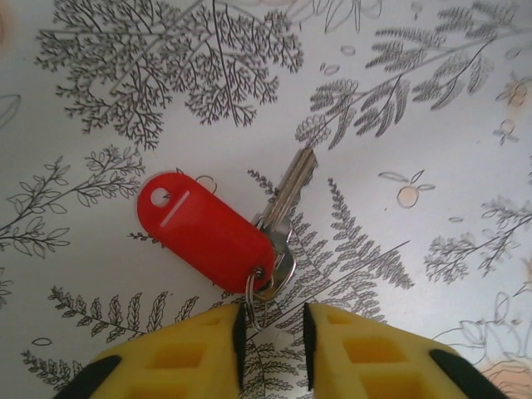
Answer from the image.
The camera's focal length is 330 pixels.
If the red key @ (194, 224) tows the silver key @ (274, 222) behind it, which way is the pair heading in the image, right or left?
left
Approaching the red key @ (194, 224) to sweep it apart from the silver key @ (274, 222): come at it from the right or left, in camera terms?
right
